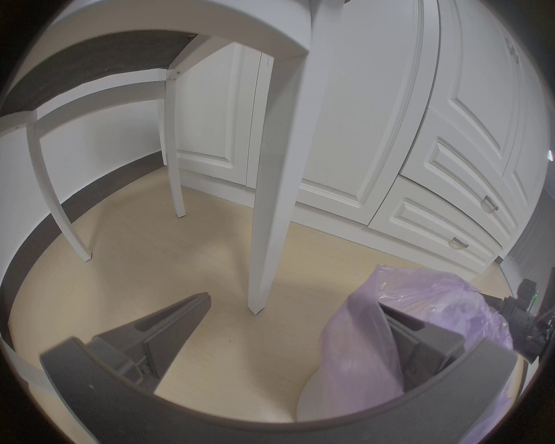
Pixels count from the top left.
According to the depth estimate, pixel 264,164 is 9.6 centimetres from the camera.
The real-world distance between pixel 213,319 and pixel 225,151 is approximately 43.9 centimetres.
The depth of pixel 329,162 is 35.3 centimetres.
